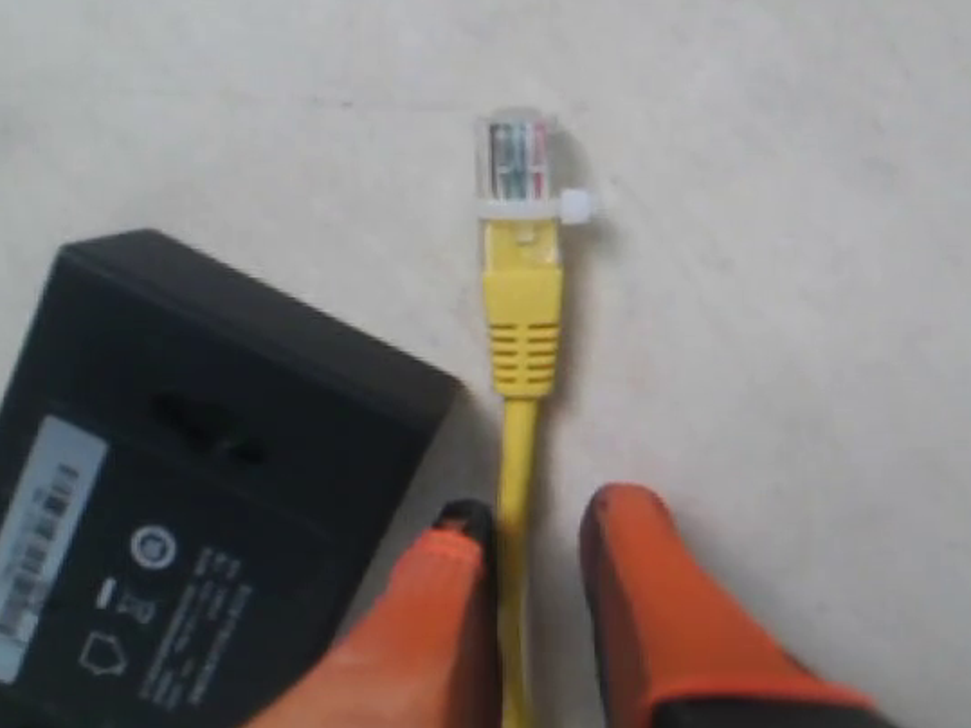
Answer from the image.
> Distance and direction, both horizontal and vertical, from the gripper's aim to the plug at (x=514, y=155)? (in inches) Answer in a sentence.
To face the plug at (x=514, y=155) head-on, the hand should translate 0.2 inches left and 2.1 inches up.
> Distance and direction, both horizontal and vertical, from the gripper's aim to the black network box at (x=193, y=507)? (in inches) Answer in a sentence.
To face the black network box at (x=193, y=507) head-on, the hand should translate 1.8 inches left and 0.4 inches up.
> remaining fingertip advance to the plug at (x=514, y=155)? (in inches) Answer in a sentence.
The approach-axis offset between the TCP and the plug at (x=514, y=155) is 0.7 inches.
> Depth reading at the black network box at (x=193, y=507)? (in inches) Answer in a sentence.
The camera sees the black network box at (x=193, y=507) at a depth of 4.6 inches.
